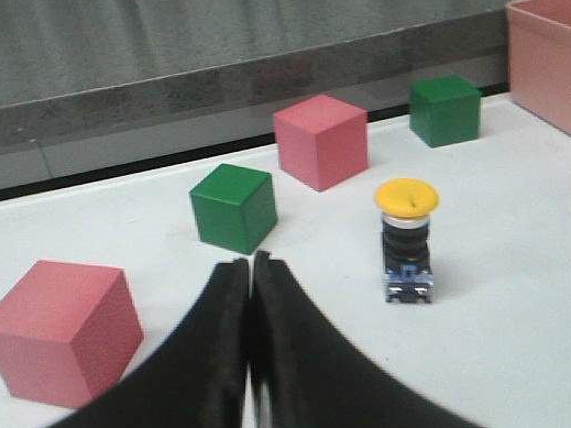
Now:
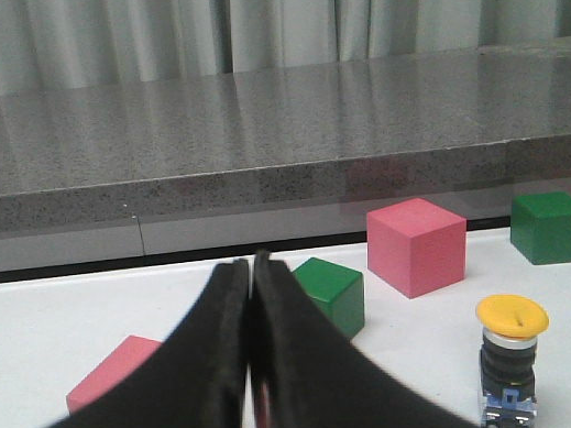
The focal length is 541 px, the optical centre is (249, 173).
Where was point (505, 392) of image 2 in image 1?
[404, 268]
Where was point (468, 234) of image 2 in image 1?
[370, 125]
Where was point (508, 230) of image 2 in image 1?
[408, 117]
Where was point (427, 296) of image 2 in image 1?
[334, 188]
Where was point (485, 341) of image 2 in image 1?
[384, 224]
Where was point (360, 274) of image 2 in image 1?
[268, 175]
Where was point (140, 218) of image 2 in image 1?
[39, 141]
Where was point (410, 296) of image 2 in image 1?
[319, 190]
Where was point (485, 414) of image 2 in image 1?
[388, 289]
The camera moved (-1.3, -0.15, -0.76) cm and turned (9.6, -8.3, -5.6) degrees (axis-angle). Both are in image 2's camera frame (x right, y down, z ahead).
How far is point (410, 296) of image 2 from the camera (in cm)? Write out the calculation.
In image 1: (319, 190)
Lens distortion: small
Corrected for the turn = (319, 190) rotated by (-9.6, 8.3, 5.6) degrees = (397, 295)
Parallax in x = 397 - 410 = -13 px
Pixels from centre = 397 - 249 = 148 px
Depth = (focal length * move right - pixels from centre * move ahead) / parallax = (541 * (-1.3) - 148 * (-0.76)) / (-13) = (-703.3 - (-112.48)) / (-13) = -590.82 / (-13) = 45.4 cm
